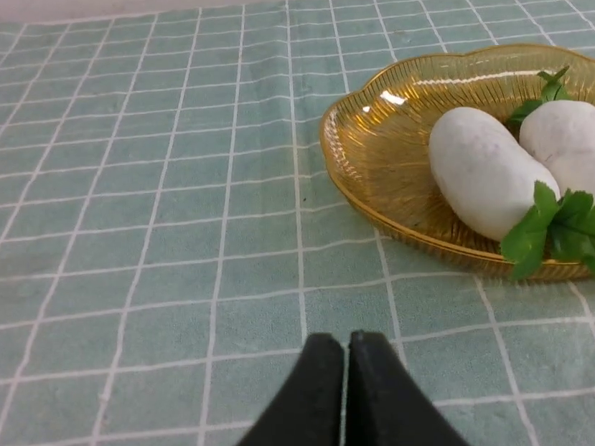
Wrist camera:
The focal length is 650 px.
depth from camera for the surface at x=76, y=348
roughly 336 mm
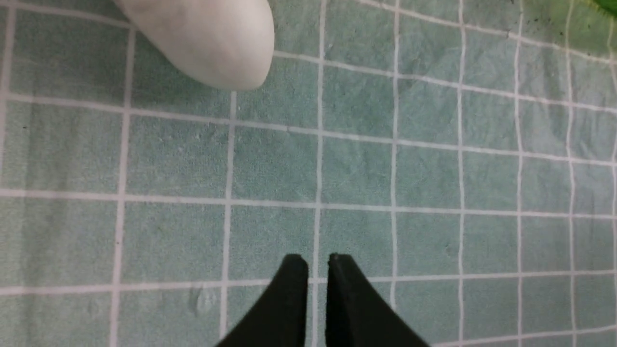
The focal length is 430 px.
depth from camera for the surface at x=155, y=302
roughly 198 mm
